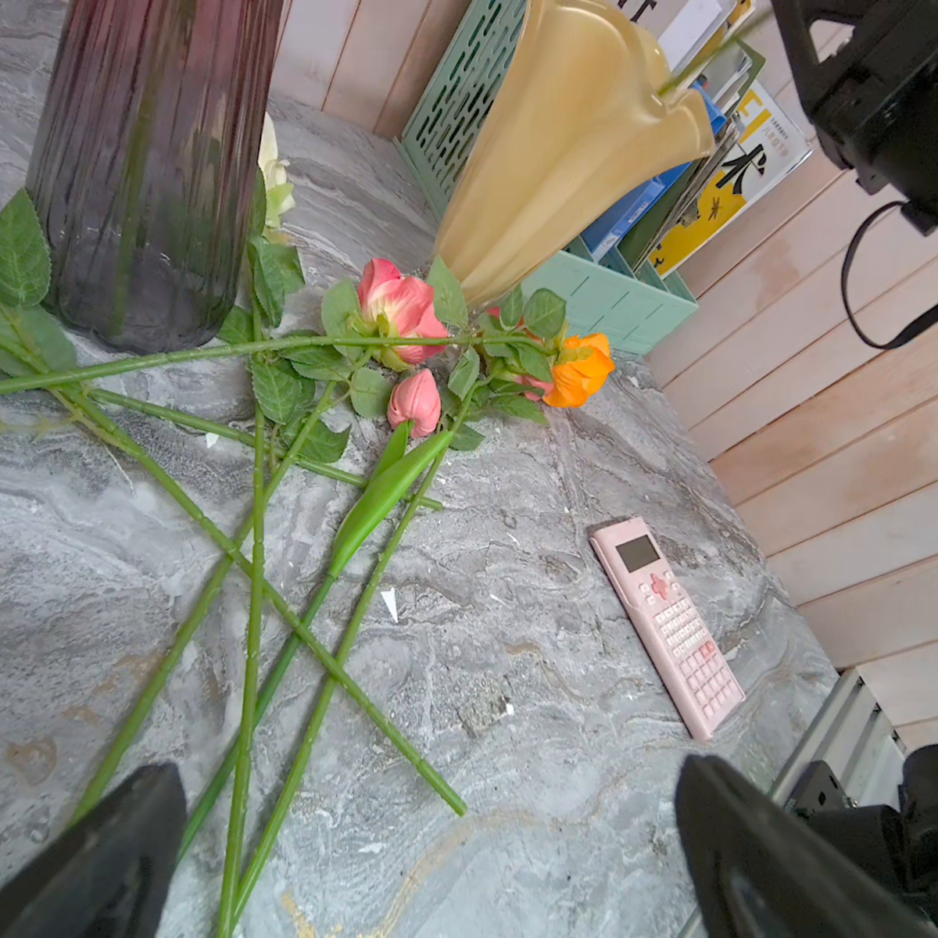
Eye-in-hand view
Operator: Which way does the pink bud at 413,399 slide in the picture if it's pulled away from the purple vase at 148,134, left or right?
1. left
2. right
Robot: 2
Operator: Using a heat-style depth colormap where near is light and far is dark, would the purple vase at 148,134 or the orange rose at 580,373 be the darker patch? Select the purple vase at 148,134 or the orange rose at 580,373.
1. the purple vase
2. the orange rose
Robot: 2
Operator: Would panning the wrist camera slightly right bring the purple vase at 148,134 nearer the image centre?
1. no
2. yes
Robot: 1
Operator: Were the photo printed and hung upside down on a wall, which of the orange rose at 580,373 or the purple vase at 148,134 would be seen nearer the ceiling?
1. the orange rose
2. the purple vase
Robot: 1
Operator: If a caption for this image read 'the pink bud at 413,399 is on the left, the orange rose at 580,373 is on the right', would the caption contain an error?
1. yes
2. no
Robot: 2
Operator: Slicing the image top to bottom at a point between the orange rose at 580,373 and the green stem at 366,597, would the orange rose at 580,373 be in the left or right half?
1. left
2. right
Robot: 2
